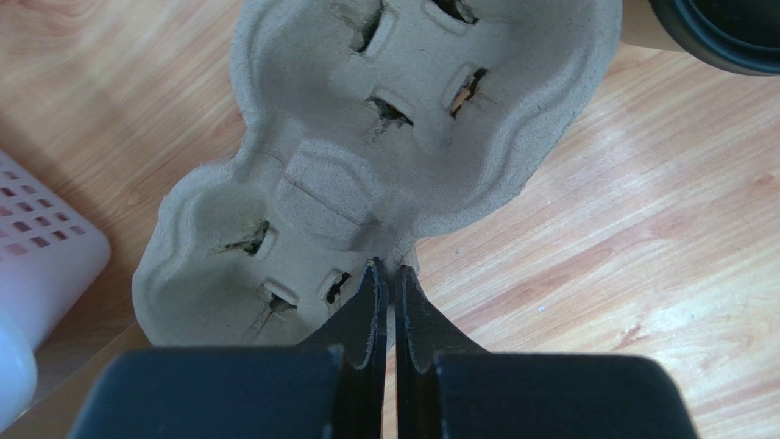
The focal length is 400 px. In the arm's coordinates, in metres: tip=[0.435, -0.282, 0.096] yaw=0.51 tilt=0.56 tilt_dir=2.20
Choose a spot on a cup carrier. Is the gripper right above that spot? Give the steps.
Cup carrier: at (366, 137)
Where the gripper would land: (405, 212)
Error right in the image ≈ -0.012 m
Error up in the image ≈ 0.048 m
Image right, in the arm's axes = (cos(yaw), sin(yaw)) = (cos(0.51), sin(0.51)) = (0.873, 0.488)
Image up, in the arm's axes = (-sin(yaw), cos(yaw)) = (-0.488, 0.873)
Move = error right · image right + error up · image up = -0.012 · (0.873, 0.488) + 0.048 · (-0.488, 0.873) = (-0.034, 0.036) m
New position = tip + move = (0.435, -0.282) + (-0.034, 0.036) = (0.401, -0.246) m
Length of the move = √((-0.034)² + 0.036²) = 0.050 m
Lined up (within 0.02 m)? 0.050 ≥ 0.02, so no
